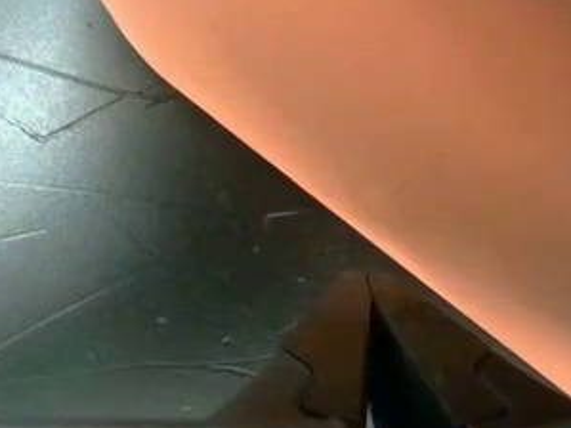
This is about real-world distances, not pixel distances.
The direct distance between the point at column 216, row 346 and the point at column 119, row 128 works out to 5.4 centimeters.
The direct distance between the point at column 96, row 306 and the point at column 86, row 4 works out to 6.7 centimeters.
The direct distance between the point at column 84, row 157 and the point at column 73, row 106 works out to 1.2 centimeters.
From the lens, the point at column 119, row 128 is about 13.9 centimeters away.
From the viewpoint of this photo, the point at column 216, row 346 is 14.5 centimeters away.
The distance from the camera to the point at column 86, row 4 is 13.7 centimeters.
